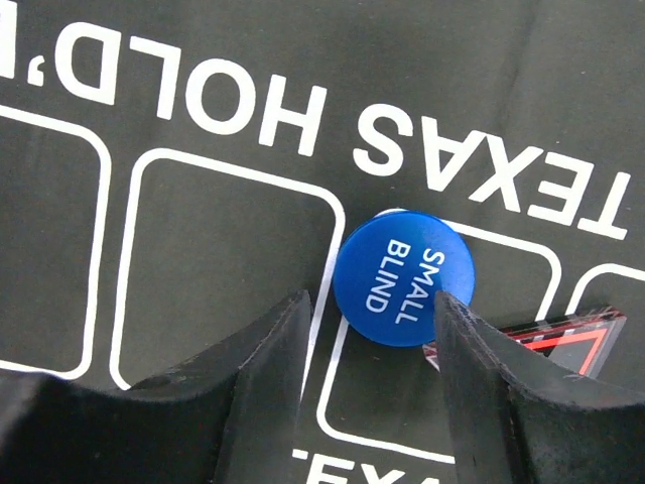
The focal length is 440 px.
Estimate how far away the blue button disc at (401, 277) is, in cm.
15.2
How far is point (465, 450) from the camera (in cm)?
10.0
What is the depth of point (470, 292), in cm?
15.2
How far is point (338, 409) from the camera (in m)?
0.168
